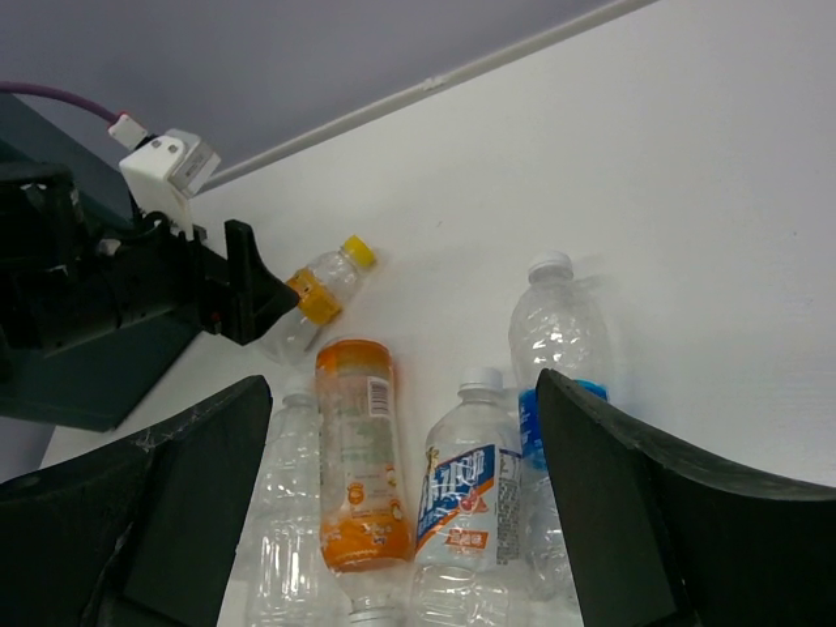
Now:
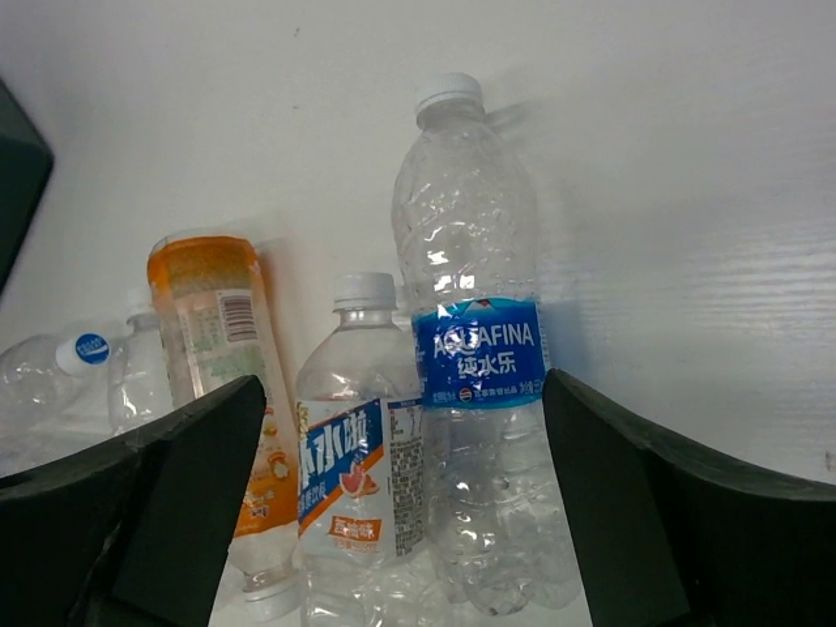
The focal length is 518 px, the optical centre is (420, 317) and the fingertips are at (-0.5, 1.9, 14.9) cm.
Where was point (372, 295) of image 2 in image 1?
[489, 382]
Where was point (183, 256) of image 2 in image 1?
[349, 350]
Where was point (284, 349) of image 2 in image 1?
[401, 429]
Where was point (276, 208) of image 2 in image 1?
[409, 333]
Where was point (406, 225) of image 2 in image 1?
[522, 333]
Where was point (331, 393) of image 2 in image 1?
[457, 440]
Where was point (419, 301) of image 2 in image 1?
[526, 382]
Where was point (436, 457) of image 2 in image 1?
[532, 491]
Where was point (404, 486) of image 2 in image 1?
[506, 512]
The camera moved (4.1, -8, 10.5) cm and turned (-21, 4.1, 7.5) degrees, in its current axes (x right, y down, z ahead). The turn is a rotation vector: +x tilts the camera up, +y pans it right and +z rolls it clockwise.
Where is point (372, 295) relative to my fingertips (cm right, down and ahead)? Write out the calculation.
Match in image 1: (489, 382)
Lens distortion: small
With the camera's turn undone = (489, 382) rotated by (21, -4.1, -7.5) degrees = (448, 183)
Parallax in y = 183 - 295 = -112 px
Pixels from centre = 183 - 317 = -134 px
Depth = (focal length * move down - pixels from centre * move ahead) / parallax = (518 * (-8) - (-134) * 10.5) / (-112) = (-4144 - (-1407)) / (-112) = -2737 / (-112) = 24.4 cm
Right of the camera = (x - centre x) * depth / focal length = (372 - 420) * 24.4 / 518 = -2.3 cm
Down from the camera = (y - centre y) * depth / focal length = (295 - 317) * 24.4 / 518 = -1.0 cm
From the fingertips = (right, down, depth) - fingertips = (-2.3, -1.0, 24.4) - (-0.5, 1.9, 14.9) = (-1.8, -2.9, 9.5) cm
Would the fingertips close on that exact spot? no
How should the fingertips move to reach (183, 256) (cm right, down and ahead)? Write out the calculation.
Match in image 1: (349, 350)
Lens distortion: small
With the camera's turn undone = (349, 350) rotated by (21, -4.1, -7.5) degrees = (299, 167)
Parallax in x = 299 - 183 = 116 px
Pixels from centre = 299 - 420 = -121 px
Depth = (focal length * move right - pixels from centre * move ahead) / parallax = (518 * 4.1 - (-121) * 10.5) / 116 = (2123.8 - (-1270.5)) / 116 = 3394.3 / 116 = 29.3 cm
Right of the camera = (x - centre x) * depth / focal length = (183 - 420) * 29.3 / 518 = -13.4 cm
Down from the camera = (y - centre y) * depth / focal length = (256 - 317) * 29.3 / 518 = -3.5 cm
From the fingertips = (right, down, depth) - fingertips = (-13.4, -3.5, 29.3) - (-0.5, 1.9, 14.9) = (-12.9, -5.4, 14.4) cm
Would the fingertips close on that exact spot? no
